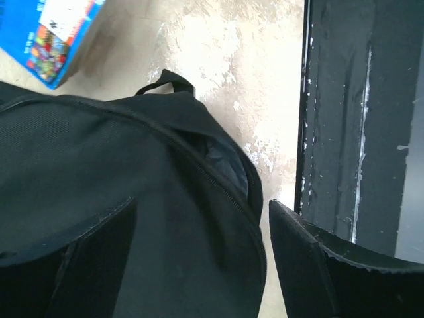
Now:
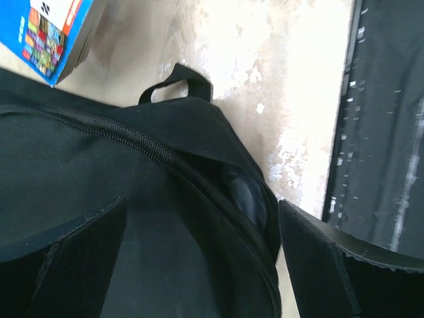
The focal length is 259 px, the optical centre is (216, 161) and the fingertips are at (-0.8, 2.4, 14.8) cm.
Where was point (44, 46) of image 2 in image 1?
[48, 56]
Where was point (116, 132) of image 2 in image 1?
[124, 115]
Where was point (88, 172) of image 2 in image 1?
[97, 152]
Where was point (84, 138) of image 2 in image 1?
[95, 121]
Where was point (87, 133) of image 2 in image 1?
[97, 116]
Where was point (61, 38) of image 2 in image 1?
[64, 48]
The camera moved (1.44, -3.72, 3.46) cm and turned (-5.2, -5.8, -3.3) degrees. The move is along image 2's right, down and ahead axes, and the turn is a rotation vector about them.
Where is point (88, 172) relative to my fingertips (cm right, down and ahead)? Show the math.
Match in image 1: (97, 152)
Lens distortion: small
Corrected for the turn = (97, 152) rotated by (5.2, 5.8, 3.3) degrees = (128, 123)
Parallax in y = 123 - 172 = -49 px
Pixels from centre = 123 - 161 = -38 px
Depth = (focal length * move down - pixels from centre * move ahead) / parallax = (259 * (-3.72) - (-38) * 3.46) / (-49) = (-963.48 - (-131.48)) / (-49) = -832 / (-49) = 17.0 cm
Right of the camera = (x - centre x) * depth / focal length = (88 - 216) * 17.0 / 259 = -8.4 cm
Down from the camera = (y - centre y) * depth / focal length = (172 - 161) * 17.0 / 259 = 0.7 cm
From the fingertips = (right, down, depth) - fingertips = (-8.4, 0.7, 17.0) - (-0.8, 2.4, 14.8) = (-7.6, -1.7, 2.2) cm
Would closing now pinch that exact spot? no
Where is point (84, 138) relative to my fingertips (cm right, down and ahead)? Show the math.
Match in image 1: (95, 121)
Lens distortion: small
Corrected for the turn = (95, 121) rotated by (5.2, 5.8, 3.3) degrees = (127, 93)
Parallax in y = 93 - 138 = -45 px
Pixels from centre = 93 - 161 = -68 px
Depth = (focal length * move down - pixels from centre * move ahead) / parallax = (259 * (-3.72) - (-68) * 3.46) / (-45) = (-963.48 - (-235.28)) / (-45) = -728.2 / (-45) = 16.2 cm
Right of the camera = (x - centre x) * depth / focal length = (84 - 216) * 16.2 / 259 = -8.3 cm
Down from the camera = (y - centre y) * depth / focal length = (138 - 161) * 16.2 / 259 = -1.4 cm
From the fingertips = (right, down, depth) - fingertips = (-8.3, -1.4, 16.2) - (-0.8, 2.4, 14.8) = (-7.5, -3.8, 1.4) cm
Would closing now pinch that exact spot? no
